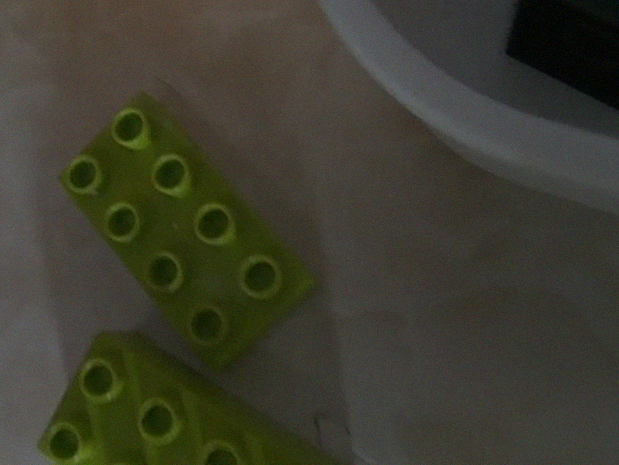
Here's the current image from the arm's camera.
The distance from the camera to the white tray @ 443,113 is 8.8 centimeters.
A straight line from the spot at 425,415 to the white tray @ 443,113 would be 8.0 centimeters long.
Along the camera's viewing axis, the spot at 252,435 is 13.3 centimeters out.
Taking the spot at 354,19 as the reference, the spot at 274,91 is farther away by 7.1 centimeters.
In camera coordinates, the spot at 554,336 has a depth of 14.3 centimeters.
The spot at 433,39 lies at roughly 15.3 centimeters from the camera.
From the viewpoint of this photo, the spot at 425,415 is 14.5 centimeters away.
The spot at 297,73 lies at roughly 16.2 centimeters from the camera.
